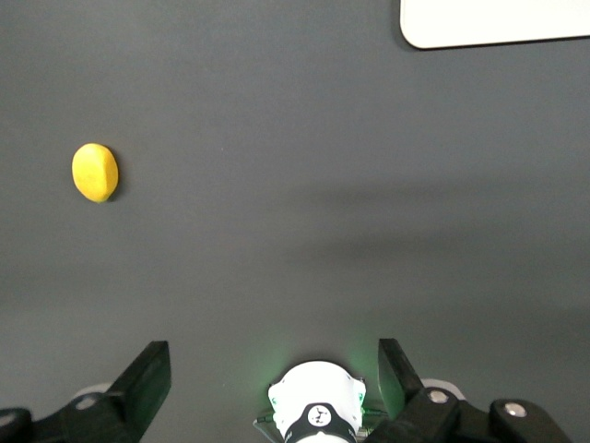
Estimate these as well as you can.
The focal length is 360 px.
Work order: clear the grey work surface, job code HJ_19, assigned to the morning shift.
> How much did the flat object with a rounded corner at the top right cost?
The photo can't show what that object cost, so I can't tell.
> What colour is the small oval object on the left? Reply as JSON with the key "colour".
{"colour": "yellow"}
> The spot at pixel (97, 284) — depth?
0.611 metres
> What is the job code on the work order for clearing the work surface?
The job code is HJ_19.
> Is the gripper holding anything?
No, its jaws are spread apart and nothing is clearly gripped between them.
